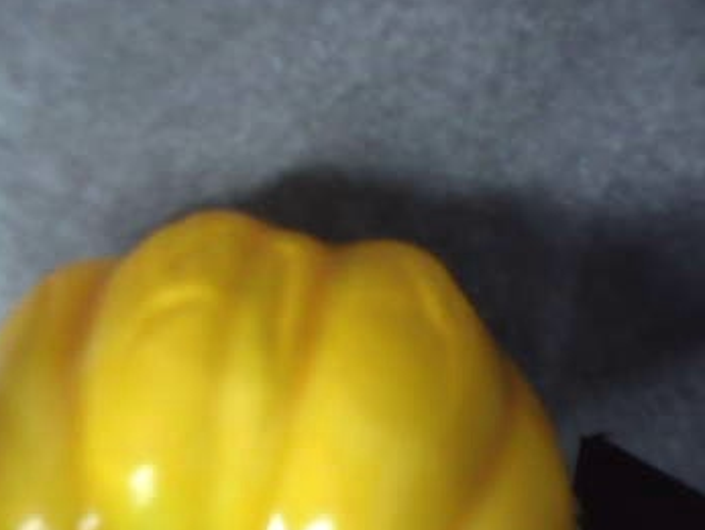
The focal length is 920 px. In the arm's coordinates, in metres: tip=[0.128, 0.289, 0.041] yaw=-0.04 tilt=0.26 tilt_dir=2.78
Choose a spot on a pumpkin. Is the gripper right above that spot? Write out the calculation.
Pumpkin: at (249, 478)
Where the gripper would land: (241, 470)
Error right in the image ~ 0.008 m
Error up in the image ~ 0.018 m
Image right, in the arm's axes = (cos(yaw), sin(yaw)) = (cos(-0.04), sin(-0.04)) = (0.999, -0.040)
Image up, in the arm's axes = (-sin(yaw), cos(yaw)) = (0.040, 0.999)
Move = error right * image right + error up * image up = 0.008 * (0.999, -0.040) + 0.018 * (0.040, 0.999) = (0.009, 0.018) m
Goal = tip + move = (0.128, 0.289) + (0.009, 0.018) = (0.137, 0.307) m
Distance to move = sqrt(0.009**2 + 0.018**2) = 0.02012 m
Lined up (within 0.02 m)? 0.02012 >= 0.02, so no
